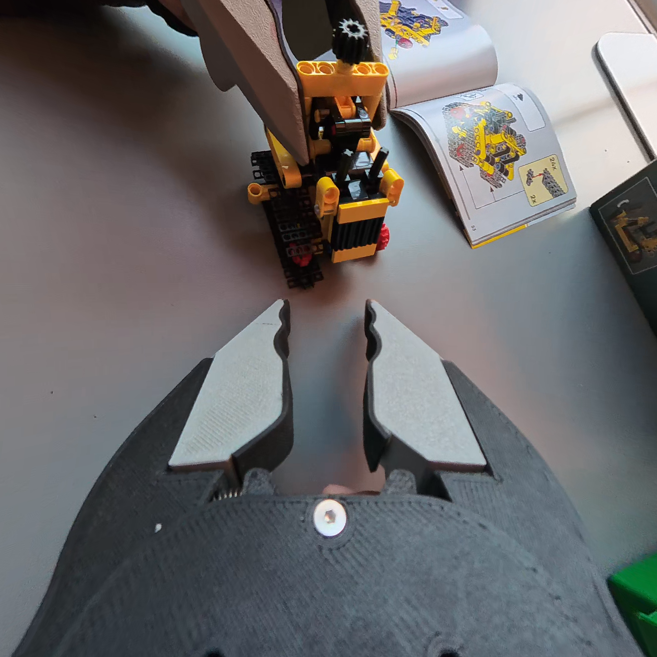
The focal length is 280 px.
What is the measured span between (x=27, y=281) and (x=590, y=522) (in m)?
0.32

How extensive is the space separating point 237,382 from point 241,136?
0.17 metres

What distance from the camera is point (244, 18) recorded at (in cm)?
9.3

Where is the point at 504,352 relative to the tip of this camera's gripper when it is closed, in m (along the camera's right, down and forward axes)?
(0.107, 0.029, 0.015)

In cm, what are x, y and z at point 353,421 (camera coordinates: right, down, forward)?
(1.3, 4.9, 14.5)

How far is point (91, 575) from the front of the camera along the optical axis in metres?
0.05

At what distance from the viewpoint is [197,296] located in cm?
14.9

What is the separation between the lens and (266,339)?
10.3cm

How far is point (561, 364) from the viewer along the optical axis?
0.17m

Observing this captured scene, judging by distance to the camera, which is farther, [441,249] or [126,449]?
[441,249]

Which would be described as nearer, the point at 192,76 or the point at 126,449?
the point at 126,449

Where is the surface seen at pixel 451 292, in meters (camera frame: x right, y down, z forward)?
(0.077, -0.023, 0.173)

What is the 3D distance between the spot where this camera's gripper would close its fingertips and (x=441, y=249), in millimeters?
87

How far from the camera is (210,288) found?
15.1 centimetres

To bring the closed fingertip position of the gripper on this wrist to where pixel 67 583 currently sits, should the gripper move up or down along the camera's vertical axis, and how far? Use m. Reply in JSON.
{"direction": "down", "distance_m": 0.056}

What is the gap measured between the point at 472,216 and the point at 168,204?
7.48 inches

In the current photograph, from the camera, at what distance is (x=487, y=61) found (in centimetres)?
21.3

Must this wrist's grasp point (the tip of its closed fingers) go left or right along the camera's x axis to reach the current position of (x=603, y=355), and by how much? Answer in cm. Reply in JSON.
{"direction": "right", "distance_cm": 17.8}

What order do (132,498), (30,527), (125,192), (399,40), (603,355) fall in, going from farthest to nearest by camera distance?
(399,40), (603,355), (125,192), (30,527), (132,498)

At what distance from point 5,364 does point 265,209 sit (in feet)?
0.48

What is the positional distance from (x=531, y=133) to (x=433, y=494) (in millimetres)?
253

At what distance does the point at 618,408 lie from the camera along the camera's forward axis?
0.17 metres

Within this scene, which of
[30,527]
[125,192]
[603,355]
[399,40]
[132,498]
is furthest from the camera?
[399,40]

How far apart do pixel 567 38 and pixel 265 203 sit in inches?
13.38

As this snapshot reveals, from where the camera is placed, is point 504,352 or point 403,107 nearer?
point 504,352

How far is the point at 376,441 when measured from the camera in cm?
7.2

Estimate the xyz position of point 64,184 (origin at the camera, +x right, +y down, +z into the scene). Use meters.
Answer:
(-0.146, -0.079, 0.152)
